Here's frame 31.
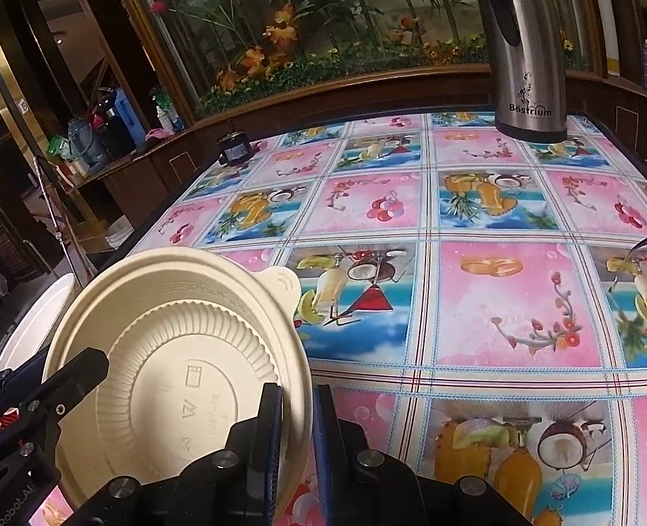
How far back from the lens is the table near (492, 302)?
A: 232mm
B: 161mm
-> A
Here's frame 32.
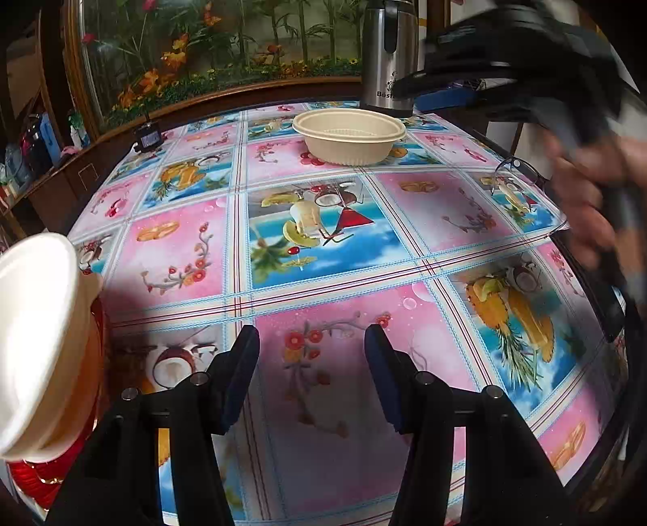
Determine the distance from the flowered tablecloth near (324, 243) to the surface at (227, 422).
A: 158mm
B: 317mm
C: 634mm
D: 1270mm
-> A
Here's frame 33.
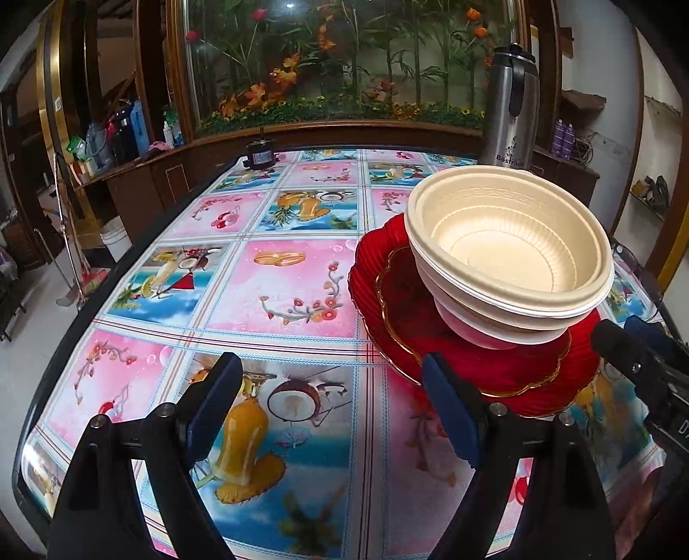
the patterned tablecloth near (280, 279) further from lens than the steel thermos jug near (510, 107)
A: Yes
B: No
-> B
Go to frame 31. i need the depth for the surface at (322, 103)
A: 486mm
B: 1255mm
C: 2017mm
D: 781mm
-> B
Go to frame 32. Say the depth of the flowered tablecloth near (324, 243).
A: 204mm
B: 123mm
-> A
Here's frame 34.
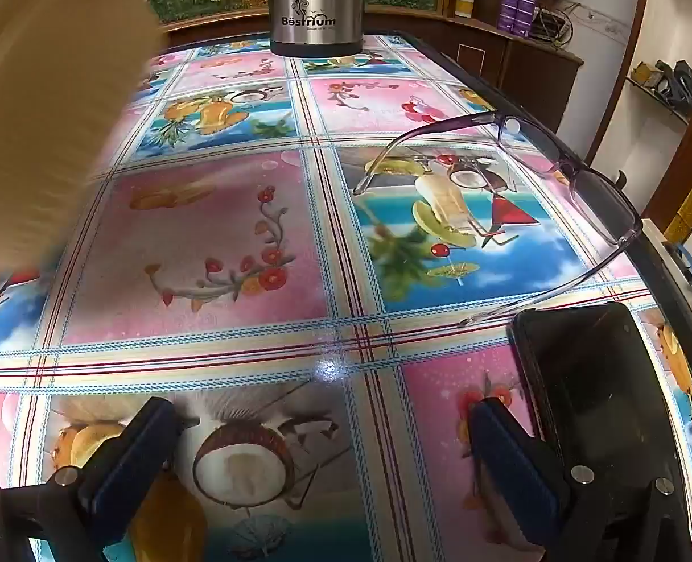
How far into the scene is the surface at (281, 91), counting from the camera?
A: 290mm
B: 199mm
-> A
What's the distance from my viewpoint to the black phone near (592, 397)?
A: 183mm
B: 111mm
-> B
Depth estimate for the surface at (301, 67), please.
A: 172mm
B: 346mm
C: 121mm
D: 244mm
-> B
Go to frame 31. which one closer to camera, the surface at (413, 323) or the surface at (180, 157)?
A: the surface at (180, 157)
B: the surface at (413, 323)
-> B
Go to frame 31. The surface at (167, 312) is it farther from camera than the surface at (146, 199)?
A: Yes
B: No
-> B
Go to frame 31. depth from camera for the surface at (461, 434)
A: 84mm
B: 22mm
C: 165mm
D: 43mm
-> C
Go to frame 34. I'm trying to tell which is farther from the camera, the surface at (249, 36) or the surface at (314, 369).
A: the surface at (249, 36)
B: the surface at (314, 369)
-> A
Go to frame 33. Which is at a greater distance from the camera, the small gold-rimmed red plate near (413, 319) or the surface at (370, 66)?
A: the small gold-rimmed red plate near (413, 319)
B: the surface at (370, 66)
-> B
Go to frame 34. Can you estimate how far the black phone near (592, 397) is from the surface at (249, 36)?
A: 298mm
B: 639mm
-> B
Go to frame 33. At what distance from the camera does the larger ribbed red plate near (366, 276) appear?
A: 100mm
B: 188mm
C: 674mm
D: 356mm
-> B
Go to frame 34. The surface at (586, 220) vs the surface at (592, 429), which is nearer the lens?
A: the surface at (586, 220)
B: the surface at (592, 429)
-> B
